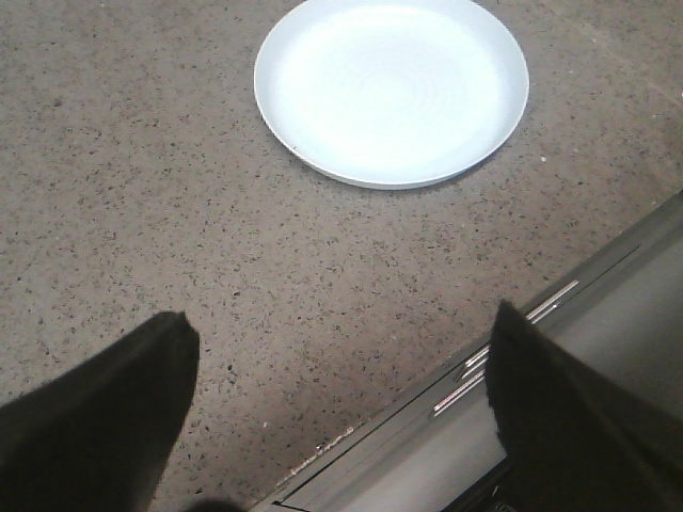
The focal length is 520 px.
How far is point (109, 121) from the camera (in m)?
0.36
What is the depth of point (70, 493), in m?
0.07
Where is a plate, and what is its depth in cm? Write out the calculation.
Location: (397, 93)
Edges: (255, 94), (527, 94)
Span in the image = 527 - 255 = 272 px
Real span: about 18.0 cm
Distance = focal length * real span / span in the image = 520 * 18.0 / 272 = 34.4 cm
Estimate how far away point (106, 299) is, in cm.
30.0
